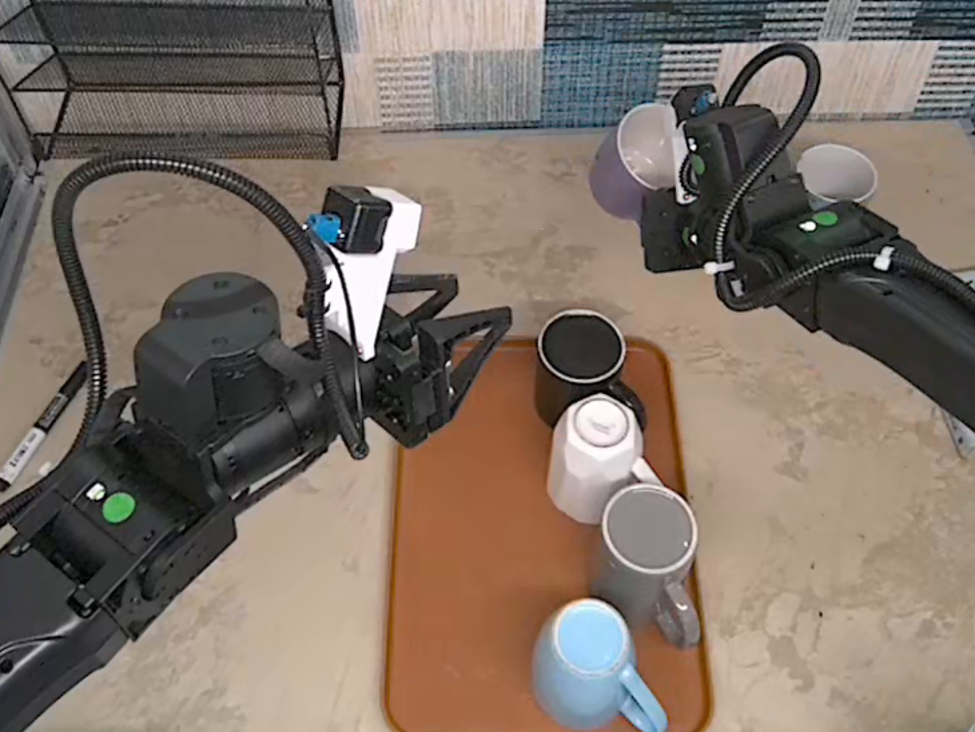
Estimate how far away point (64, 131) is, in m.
1.144
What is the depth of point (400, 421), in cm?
57.9
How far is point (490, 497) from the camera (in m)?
0.928
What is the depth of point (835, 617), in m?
0.869
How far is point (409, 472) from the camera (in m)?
0.948
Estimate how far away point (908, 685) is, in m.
0.834
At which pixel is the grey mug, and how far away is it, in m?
(649, 533), 0.793 m
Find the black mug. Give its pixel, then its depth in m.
(580, 350), 0.922 m
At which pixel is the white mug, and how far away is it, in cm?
(597, 440), 84.8 cm
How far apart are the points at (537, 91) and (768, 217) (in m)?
0.575
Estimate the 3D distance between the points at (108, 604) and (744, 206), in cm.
45.8
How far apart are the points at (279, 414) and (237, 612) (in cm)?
41.2
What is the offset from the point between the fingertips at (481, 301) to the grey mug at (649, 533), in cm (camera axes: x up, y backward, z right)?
-19.1, -13.9, 13.3
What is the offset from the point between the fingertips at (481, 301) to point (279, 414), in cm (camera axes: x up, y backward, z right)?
-5.4, 10.6, -11.0
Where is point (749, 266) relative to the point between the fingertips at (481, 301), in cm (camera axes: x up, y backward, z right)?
2.2, -1.4, 17.7
